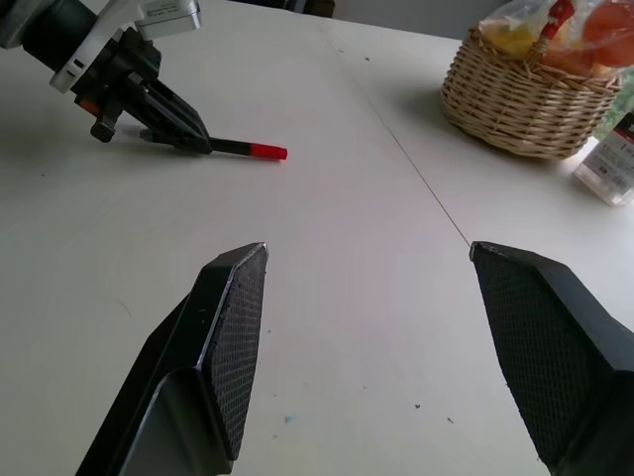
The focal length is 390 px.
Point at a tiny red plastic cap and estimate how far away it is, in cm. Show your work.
Position in the image: (261, 151)
Edges: (252, 150), (286, 154)
Span in the image = sqrt((286 - 252)^2 + (154 - 150)^2) = 34 px
Physical span ≈ 2.8 cm
Distance from the camera = focal length * physical span / span in the image = 390 * 2.8 / 34 = 32.1 cm
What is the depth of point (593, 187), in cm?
42.7
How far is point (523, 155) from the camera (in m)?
0.443
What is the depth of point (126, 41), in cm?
24.9
